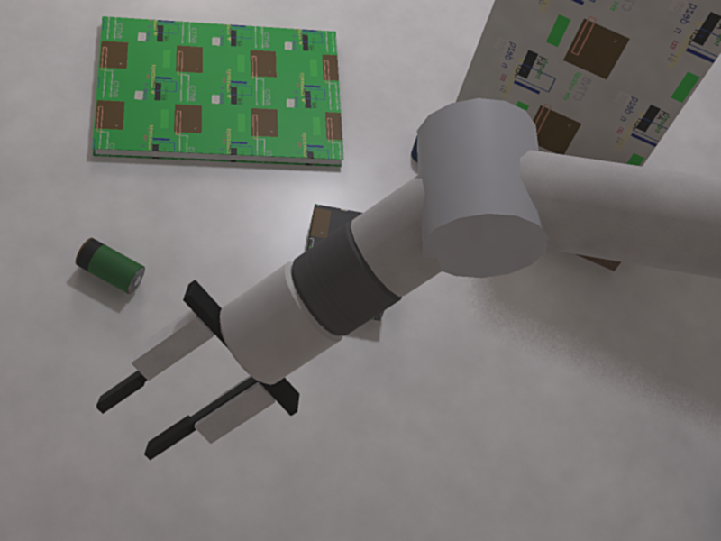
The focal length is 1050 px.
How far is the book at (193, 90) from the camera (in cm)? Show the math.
Real size ≈ 22.0 cm
Endpoints: (96, 86), (338, 96)
Size in the image = sqrt((338 - 96)^2 + (96 - 86)^2) = 242 px
Distance = focal length * real size / size in the image = 1050 * 22.0 / 242 = 95.5 cm
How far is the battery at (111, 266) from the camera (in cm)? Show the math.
Real size ≈ 5.5 cm
Endpoints: (79, 248), (139, 282)
Size in the image = sqrt((139 - 79)^2 + (282 - 248)^2) = 69 px
Distance = focal length * real size / size in the image = 1050 * 5.5 / 69 = 83.7 cm
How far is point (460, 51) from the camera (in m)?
1.049
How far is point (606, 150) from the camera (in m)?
0.948
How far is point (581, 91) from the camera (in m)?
0.904
